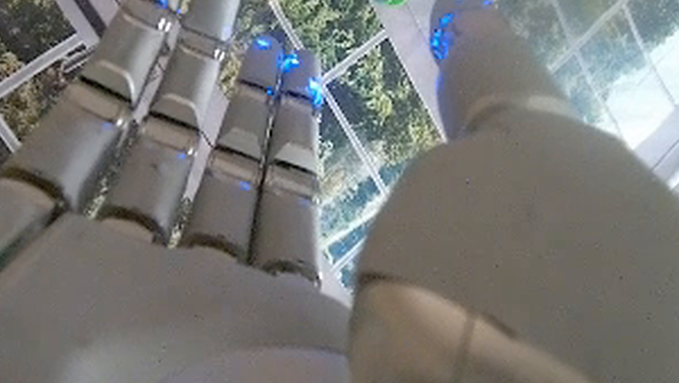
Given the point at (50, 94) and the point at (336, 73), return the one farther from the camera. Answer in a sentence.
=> I'd go with the point at (336, 73).
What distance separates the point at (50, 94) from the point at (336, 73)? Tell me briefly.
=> About 33.7 cm, straight-line.
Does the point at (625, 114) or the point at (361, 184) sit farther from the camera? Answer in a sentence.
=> The point at (625, 114) is farther.
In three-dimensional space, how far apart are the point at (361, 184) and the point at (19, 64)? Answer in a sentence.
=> It's about 42.3 cm.
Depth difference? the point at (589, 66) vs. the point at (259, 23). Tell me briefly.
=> 23.5 cm.
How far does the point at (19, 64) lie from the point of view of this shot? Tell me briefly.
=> Looks like 48.2 cm.
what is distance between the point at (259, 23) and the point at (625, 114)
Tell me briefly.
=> About 62.6 cm apart.
